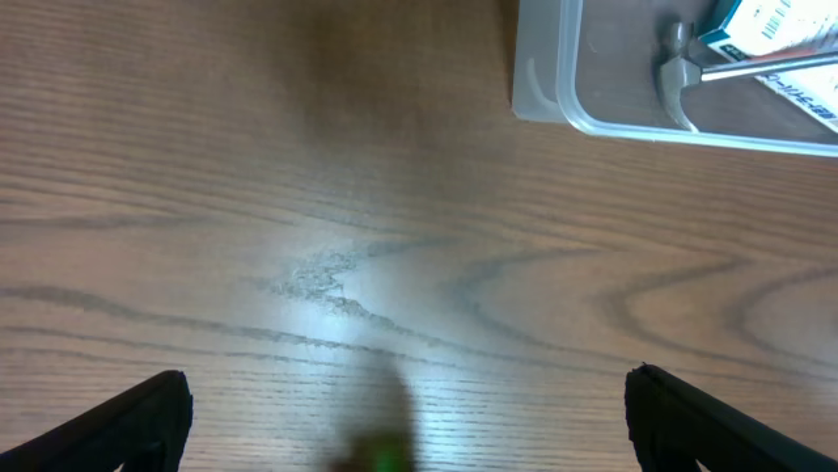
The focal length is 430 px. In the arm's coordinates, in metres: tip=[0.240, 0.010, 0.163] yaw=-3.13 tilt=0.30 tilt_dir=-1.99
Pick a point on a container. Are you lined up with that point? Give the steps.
Container: at (589, 53)
Going straight down, the gripper lands at: (384, 240)
Gap right in the image: about 0.124 m
Gap up in the image: about 0.115 m
Image right, in the arm's axes = (cos(yaw), sin(yaw)) = (cos(-3.13), sin(-3.13)) = (-1.000, -0.012)
Image up, in the arm's axes = (-sin(yaw), cos(yaw)) = (0.012, -1.000)
Move = gap right * image right + gap up * image up = 0.124 * (-1.000, -0.012) + 0.115 * (0.012, -1.000) = (-0.123, -0.116) m
New position = tip + move = (0.240, 0.010) + (-0.123, -0.116) = (0.117, -0.106) m
Distance to move = sqrt((-0.123)^2 + (-0.116)^2) = 0.169 m
Lined up (within 0.02 m)? 0.169 >= 0.02, so no
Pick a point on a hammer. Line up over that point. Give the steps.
Hammer: at (682, 74)
Going straight down, the gripper lands at: (384, 240)
Gap right in the image: about 0.187 m
Gap up in the image: about 0.105 m
Image right, in the arm's axes = (cos(yaw), sin(yaw)) = (cos(-3.13), sin(-3.13)) = (-1.000, -0.012)
Image up, in the arm's axes = (-sin(yaw), cos(yaw)) = (0.012, -1.000)
Move = gap right * image right + gap up * image up = 0.187 * (-1.000, -0.012) + 0.105 * (0.012, -1.000) = (-0.186, -0.107) m
New position = tip + move = (0.240, 0.010) + (-0.186, -0.107) = (0.054, -0.097) m
Distance to move = sqrt((-0.186)^2 + (-0.107)^2) = 0.215 m
Lined up already (within 0.02 m)? 0.215 >= 0.02, so no
